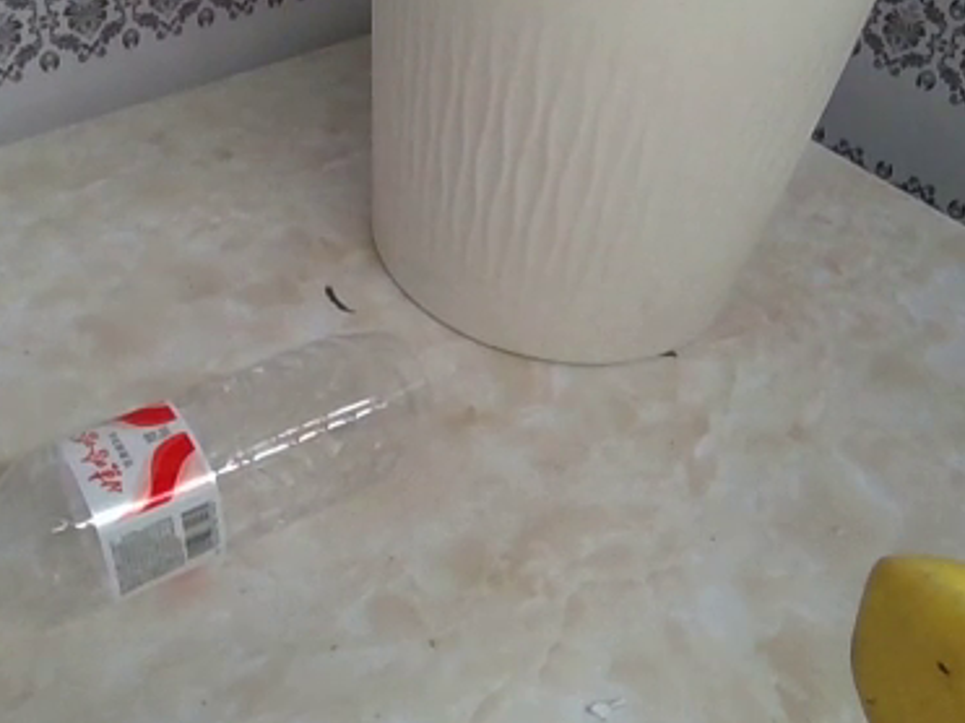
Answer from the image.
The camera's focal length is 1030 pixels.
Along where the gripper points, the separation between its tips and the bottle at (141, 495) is 23 centimetres.
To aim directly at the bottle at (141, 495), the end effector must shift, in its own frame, down.
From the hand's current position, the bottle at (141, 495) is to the left.
